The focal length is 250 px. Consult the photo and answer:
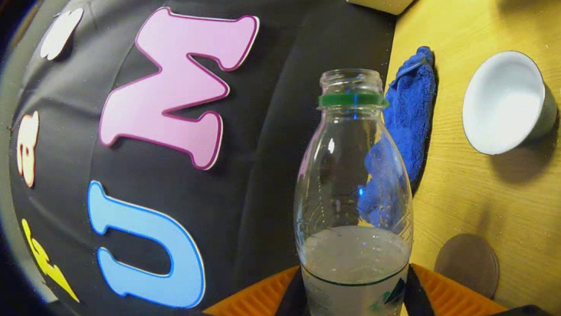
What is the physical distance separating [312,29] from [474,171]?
464 millimetres

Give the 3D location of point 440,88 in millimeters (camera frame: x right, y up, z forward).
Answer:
(195, 102, 254)

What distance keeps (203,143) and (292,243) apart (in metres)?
0.284

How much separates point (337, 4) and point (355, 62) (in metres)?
0.180

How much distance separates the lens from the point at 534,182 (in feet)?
0.296

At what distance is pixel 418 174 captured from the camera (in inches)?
10.31

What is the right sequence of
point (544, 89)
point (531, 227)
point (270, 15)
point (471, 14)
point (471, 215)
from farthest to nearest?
point (270, 15), point (471, 14), point (471, 215), point (531, 227), point (544, 89)

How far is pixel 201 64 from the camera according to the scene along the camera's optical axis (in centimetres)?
44.4

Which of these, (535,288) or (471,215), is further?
(471,215)

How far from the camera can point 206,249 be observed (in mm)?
456

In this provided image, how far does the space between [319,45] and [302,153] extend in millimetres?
263

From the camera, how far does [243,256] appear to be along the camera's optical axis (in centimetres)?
47.1

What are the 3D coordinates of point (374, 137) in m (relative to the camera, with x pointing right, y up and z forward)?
(0.036, 0.009, 0.092)

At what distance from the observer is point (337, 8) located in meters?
0.474

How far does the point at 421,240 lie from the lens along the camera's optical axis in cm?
22.1

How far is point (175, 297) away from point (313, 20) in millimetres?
768

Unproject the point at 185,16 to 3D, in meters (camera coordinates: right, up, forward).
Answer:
(-0.244, 0.342, 0.437)

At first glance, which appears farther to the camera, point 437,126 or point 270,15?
point 270,15

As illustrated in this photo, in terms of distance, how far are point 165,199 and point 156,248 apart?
125 millimetres

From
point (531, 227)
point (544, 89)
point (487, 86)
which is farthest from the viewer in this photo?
point (487, 86)

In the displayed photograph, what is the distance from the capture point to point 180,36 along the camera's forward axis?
17.20 inches

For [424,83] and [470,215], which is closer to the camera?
[470,215]

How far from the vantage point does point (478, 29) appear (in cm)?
17.2
